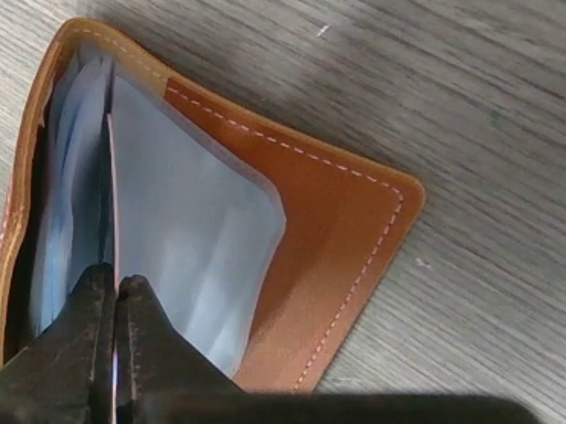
[request] What's the camera-distance offset of the surface at 208,278 beyond the surface at 449,197?
A: 0.03 meters
B: 0.05 meters
C: 0.09 meters
[reply] A
[request] Does the camera see the surface at 313,112 from a shorter distance than the surface at 438,369?
A: Yes
B: No
[reply] A
[request] In this picture, how far from the camera is the surface at 371,183?
A: 0.24 meters
B: 0.14 meters
[reply] B
[request] the depth at the surface at 228,32?
A: 0.20 meters
B: 0.41 meters
C: 0.29 meters
D: 0.14 meters
[reply] D
[request] Could you check if the surface at 165,176 is closer to the camera than 0.23 meters?
A: No
B: Yes
[reply] B
[request] What's the spatial distance between the surface at 165,176 and the surface at 313,112?
A: 0.04 meters
B: 0.07 meters
C: 0.03 meters
D: 0.11 meters
[reply] A
